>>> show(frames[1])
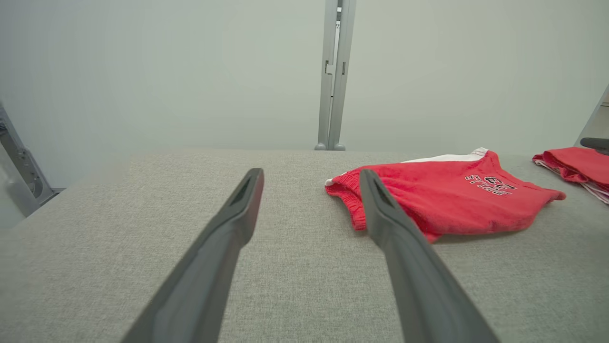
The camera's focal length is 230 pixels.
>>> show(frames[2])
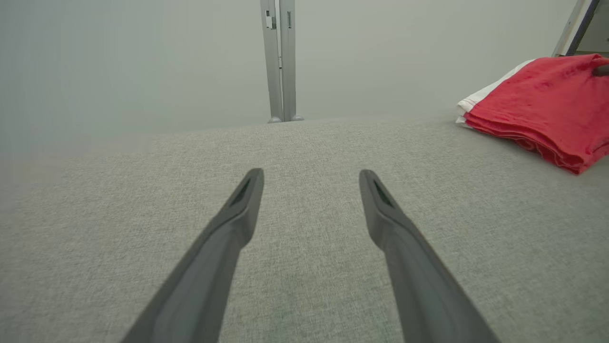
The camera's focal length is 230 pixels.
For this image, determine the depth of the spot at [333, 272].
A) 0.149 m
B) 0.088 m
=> A
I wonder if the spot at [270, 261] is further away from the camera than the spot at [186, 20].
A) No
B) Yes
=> A
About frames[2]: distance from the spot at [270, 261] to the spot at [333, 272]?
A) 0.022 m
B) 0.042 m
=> B
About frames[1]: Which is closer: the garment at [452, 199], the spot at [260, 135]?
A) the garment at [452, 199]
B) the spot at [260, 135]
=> A
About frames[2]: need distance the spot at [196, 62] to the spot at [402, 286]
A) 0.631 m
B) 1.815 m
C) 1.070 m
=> A
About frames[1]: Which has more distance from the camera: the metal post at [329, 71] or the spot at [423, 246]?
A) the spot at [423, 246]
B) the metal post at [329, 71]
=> B
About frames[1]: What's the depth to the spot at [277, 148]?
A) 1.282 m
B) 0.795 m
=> B
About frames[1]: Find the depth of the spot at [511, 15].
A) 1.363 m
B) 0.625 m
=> B
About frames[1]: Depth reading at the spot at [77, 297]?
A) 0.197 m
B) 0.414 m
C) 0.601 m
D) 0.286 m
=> A
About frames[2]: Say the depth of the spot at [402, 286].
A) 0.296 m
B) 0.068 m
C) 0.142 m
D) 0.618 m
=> B
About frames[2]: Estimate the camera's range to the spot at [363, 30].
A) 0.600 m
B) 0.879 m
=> A
